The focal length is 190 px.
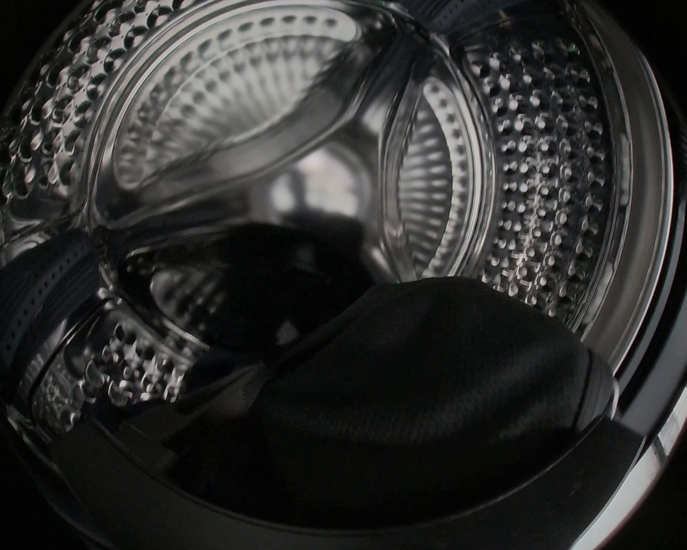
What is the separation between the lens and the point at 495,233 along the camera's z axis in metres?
0.226

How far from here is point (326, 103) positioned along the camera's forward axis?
10.9 centimetres
